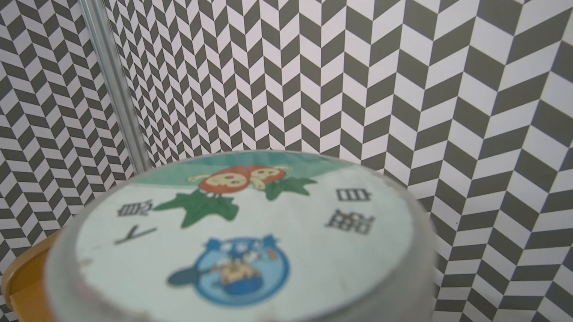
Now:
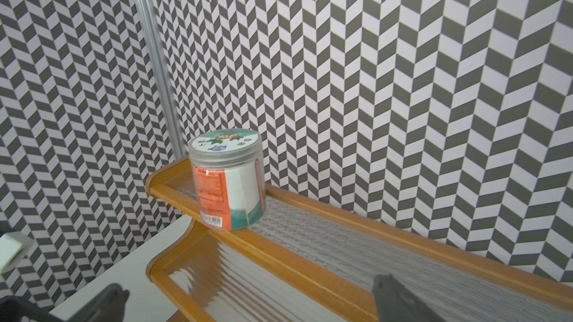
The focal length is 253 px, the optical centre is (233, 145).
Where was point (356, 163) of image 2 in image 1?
[433, 196]
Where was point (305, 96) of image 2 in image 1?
[343, 77]
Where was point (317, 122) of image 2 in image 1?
[364, 123]
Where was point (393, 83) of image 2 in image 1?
[556, 46]
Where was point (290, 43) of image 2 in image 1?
out of view
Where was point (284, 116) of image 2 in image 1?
[300, 113]
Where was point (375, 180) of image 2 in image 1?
[469, 225]
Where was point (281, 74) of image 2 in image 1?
[299, 40]
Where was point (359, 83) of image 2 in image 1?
[467, 49]
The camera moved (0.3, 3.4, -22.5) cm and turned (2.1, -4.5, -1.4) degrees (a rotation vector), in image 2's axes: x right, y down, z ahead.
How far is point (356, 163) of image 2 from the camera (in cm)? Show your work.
Same point in image 1: (433, 196)
Lens distortion: small
With the camera's turn undone = (433, 196) rotated by (-2.1, 4.5, 1.4) degrees = (468, 215)
Parallax in x = 468 - 356 = 112 px
Pixels from centre = 468 - 233 = 235 px
Depth = (focal length * move right - pixels from centre * move ahead) / parallax = (253 * 0.3 - 235 * (-22.5)) / 112 = (75.9 - (-5287.5)) / 112 = 5363.4 / 112 = 47.9 cm
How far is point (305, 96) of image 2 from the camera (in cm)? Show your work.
Same point in image 1: (343, 77)
Lens distortion: small
With the camera's turn undone = (343, 77) rotated by (-2.1, 4.5, 1.4) degrees = (368, 87)
Parallax in x = 368 - 305 = 63 px
Pixels from centre = 368 - 233 = 135 px
Depth = (focal length * move right - pixels from centre * move ahead) / parallax = (253 * 0.3 - 135 * (-22.5)) / 63 = (75.9 - (-3037.5)) / 63 = 3113.4 / 63 = 49.4 cm
